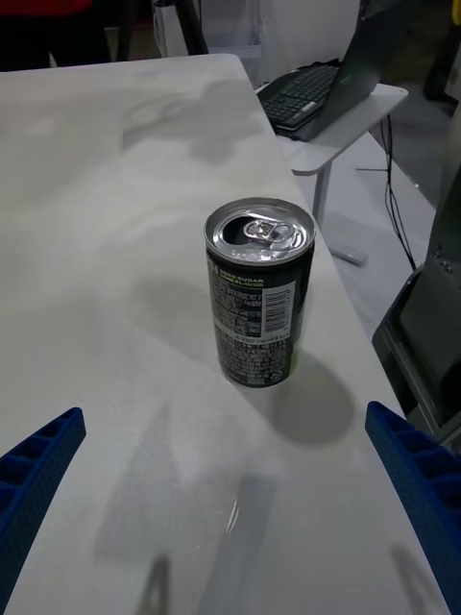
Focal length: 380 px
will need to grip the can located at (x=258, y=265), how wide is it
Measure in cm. 4.7 cm
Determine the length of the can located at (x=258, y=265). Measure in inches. 4.4 in
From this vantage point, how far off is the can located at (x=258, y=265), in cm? 16.1 cm
